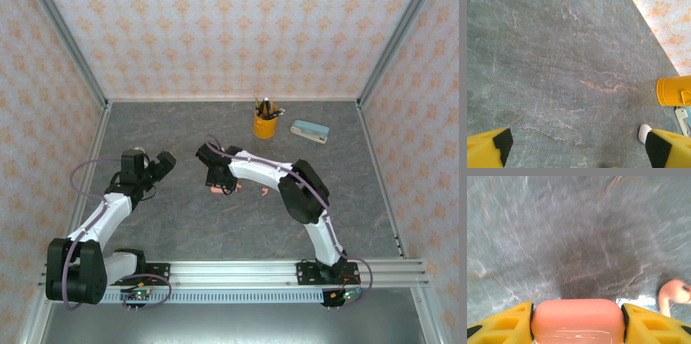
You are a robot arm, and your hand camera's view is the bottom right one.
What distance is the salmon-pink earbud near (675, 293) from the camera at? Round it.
Its depth is about 9 cm.
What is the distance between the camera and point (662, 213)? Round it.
Around 9 cm.
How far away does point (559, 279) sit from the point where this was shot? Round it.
Its depth is about 12 cm.
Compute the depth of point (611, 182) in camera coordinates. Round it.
It's 9 cm away.
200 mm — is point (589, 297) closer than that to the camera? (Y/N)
Y
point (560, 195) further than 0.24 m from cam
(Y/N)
N
